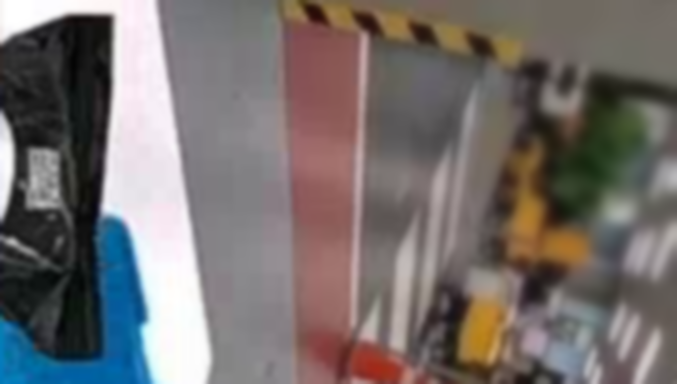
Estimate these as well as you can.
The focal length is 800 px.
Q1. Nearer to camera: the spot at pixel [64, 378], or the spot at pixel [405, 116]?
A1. The spot at pixel [64, 378].

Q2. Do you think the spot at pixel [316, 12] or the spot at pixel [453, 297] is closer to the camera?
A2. The spot at pixel [316, 12].

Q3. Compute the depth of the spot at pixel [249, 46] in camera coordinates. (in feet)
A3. 8.7 feet.

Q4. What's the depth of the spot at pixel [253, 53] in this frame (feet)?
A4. 8.8 feet.

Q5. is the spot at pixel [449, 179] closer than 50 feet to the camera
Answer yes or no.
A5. Yes.

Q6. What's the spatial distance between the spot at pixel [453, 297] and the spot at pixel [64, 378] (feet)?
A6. 27.6 feet.

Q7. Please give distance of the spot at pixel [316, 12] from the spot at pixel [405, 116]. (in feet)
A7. 7.7 feet.

